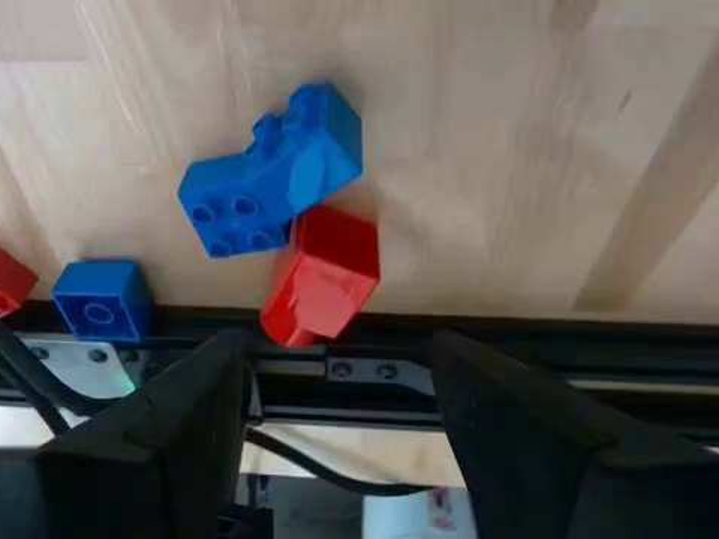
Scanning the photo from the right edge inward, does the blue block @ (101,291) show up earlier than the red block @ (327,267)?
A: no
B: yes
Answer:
A
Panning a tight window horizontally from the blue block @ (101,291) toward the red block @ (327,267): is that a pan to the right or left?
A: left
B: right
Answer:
B
